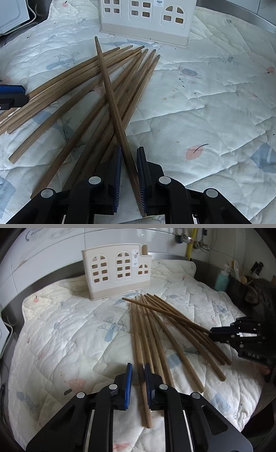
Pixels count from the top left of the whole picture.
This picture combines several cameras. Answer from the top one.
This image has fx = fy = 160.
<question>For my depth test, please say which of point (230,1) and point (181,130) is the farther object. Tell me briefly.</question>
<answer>Point (230,1), by depth.</answer>
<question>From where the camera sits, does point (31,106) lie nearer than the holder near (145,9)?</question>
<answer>yes</answer>
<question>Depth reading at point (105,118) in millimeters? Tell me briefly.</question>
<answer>149 mm or so.</answer>
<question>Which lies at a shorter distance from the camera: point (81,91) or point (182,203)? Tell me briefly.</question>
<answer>Going with point (182,203).</answer>
